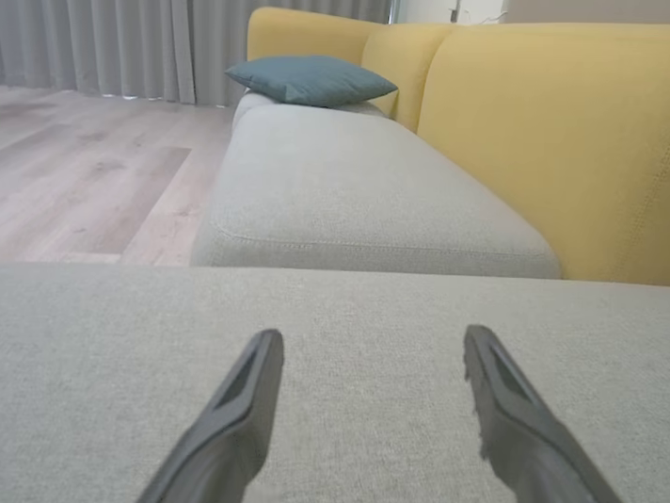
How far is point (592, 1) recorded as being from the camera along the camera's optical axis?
4.054 feet

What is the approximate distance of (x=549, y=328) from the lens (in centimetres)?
37.9

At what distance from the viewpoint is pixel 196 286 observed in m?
0.412

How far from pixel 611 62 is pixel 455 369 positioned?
0.649 meters

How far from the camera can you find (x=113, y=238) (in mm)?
1339

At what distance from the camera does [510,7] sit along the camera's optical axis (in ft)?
5.604

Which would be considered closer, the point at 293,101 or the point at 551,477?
the point at 551,477

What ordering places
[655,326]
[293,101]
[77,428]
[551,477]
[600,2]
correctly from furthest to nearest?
[293,101], [600,2], [655,326], [77,428], [551,477]

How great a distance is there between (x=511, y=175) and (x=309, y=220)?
0.510 meters

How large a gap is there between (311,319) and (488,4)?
6.341 ft

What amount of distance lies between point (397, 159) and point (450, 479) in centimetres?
80.3

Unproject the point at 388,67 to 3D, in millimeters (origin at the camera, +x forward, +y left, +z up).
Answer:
(2044, -232, 783)

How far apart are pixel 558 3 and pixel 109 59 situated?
10.122 ft

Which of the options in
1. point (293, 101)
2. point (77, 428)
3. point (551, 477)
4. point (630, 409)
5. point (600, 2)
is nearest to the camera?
point (551, 477)

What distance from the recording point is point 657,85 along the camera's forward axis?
611mm

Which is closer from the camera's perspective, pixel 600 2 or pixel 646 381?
pixel 646 381

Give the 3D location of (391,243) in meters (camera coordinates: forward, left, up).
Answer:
(0.648, -0.081, 0.011)

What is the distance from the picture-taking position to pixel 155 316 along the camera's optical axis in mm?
357

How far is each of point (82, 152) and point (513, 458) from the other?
7.796 ft

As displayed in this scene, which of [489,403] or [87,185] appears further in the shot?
[87,185]

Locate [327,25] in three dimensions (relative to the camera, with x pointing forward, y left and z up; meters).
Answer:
(2.711, 0.037, 1.253)

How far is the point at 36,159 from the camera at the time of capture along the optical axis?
193.5 centimetres

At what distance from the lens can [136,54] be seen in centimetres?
344.8
